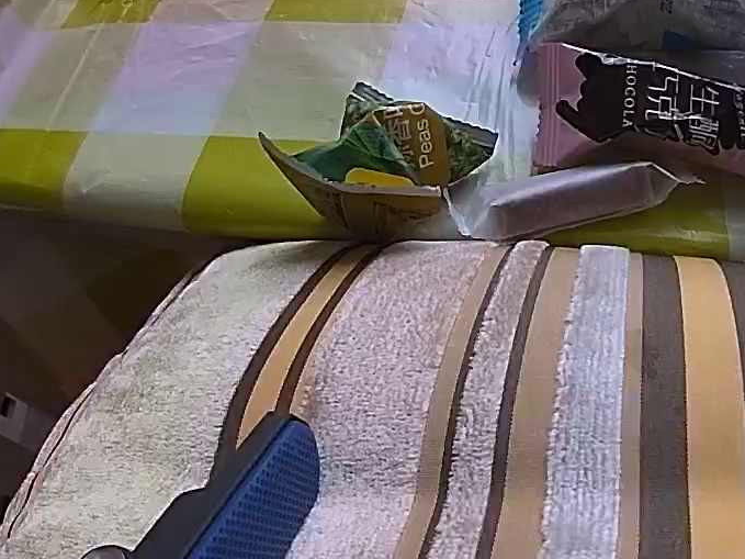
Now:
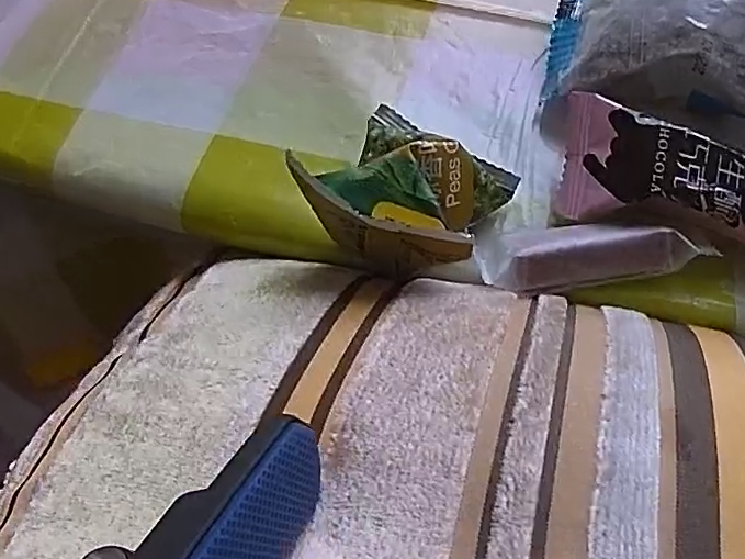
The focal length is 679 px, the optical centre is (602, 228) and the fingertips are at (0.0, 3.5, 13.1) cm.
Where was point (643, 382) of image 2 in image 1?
[609, 305]
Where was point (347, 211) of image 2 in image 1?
[321, 181]
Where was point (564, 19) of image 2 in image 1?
out of view
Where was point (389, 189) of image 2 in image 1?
[358, 155]
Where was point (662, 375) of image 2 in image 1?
[631, 297]
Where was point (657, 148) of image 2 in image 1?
[625, 85]
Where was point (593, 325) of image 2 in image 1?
[566, 260]
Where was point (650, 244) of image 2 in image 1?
[627, 180]
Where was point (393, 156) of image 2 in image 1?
[360, 124]
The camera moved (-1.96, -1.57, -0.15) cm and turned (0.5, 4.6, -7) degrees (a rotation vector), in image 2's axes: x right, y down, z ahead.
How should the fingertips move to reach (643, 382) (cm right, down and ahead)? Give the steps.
Same point in image 1: (609, 305)
Lens distortion: small
Corrected for the turn = (609, 305) rotated by (-0.5, -4.6, 7) degrees = (545, 308)
Shift in x = 545 - 643 = -98 px
Pixels from centre = 545 - 602 = -57 px
Depth = (focal length * move right - pixels from centre * move ahead) / shift = (679 * (-1.96) - (-57) * (-0.15)) / (-98) = (-1330.84 - 8.55) / (-98) = -1339.39 / (-98) = 13.7 cm
Right of the camera = (x - centre x) * depth / focal length = (643 - 602) * 13.7 / 679 = 0.8 cm
Down from the camera = (y - centre y) * depth / focal length = (382 - 228) * 13.7 / 679 = 3.1 cm
Offset = (right, down, depth) - fingertips = (0.8, 3.1, 13.7) - (0.0, 3.5, 13.1) = (0.8, -0.4, 0.6) cm
Between the fingers? maybe
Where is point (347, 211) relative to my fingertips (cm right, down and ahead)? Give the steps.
Same point in image 1: (321, 181)
Lens distortion: noticeable, but triangulation still works here
Corrected for the turn = (321, 181) rotated by (-0.5, -4.6, 7) degrees = (263, 147)
Shift in x = 263 - 347 = -84 px
Pixels from centre = 263 - 602 = -339 px
Depth = (focal length * move right - pixels from centre * move ahead) / shift = (679 * (-1.96) - (-339) * (-0.15)) / (-84) = (-1330.84 - 50.85) / (-84) = -1381.69 / (-84) = 16.4 cm
Right of the camera: about -6.5 cm
Down from the camera: about -0.4 cm
Offset = (right, down, depth) - fingertips = (-6.5, -0.4, 16.4) - (0.0, 3.5, 13.1) = (-6.5, -3.9, 3.3) cm
Between the fingers? no
